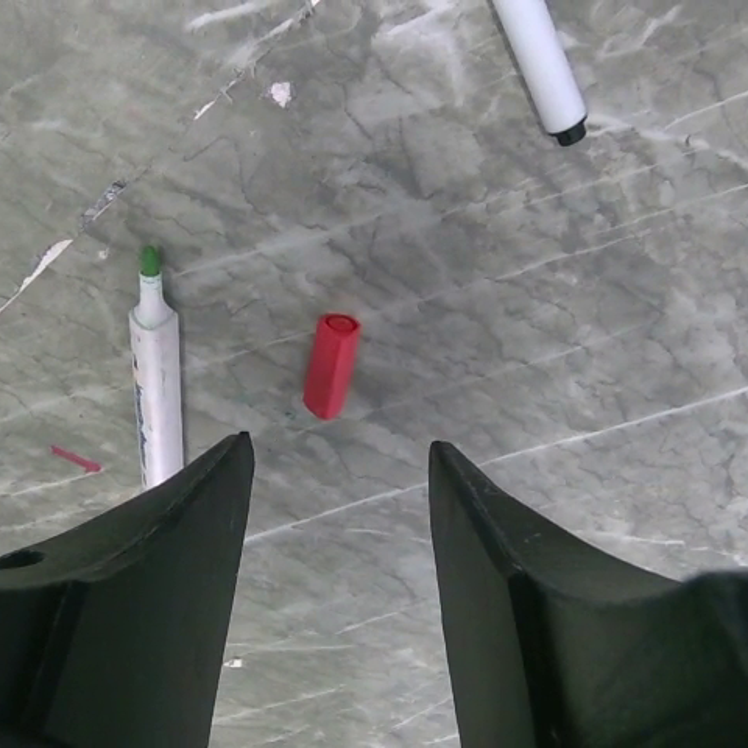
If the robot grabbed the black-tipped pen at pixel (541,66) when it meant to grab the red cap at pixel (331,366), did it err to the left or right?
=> Right
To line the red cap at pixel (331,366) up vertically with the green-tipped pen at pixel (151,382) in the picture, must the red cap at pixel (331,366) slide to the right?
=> No
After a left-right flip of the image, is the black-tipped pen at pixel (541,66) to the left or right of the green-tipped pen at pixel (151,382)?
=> Left
